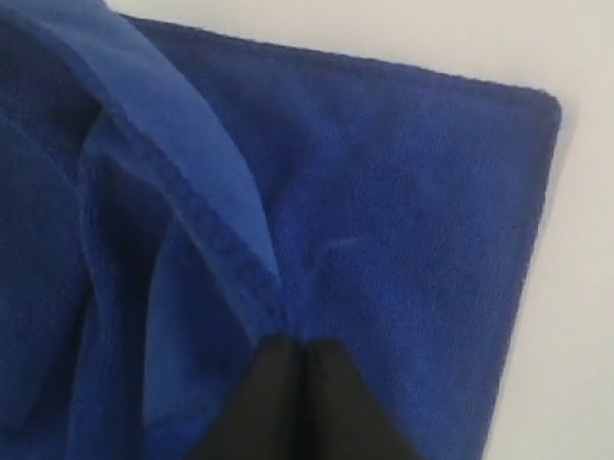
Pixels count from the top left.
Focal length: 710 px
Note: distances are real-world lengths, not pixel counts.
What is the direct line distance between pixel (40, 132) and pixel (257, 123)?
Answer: 7.2 centimetres
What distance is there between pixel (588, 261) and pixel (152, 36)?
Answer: 16.4 centimetres
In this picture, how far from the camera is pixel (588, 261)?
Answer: 21.5 centimetres
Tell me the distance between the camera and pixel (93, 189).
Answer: 22.6 centimetres
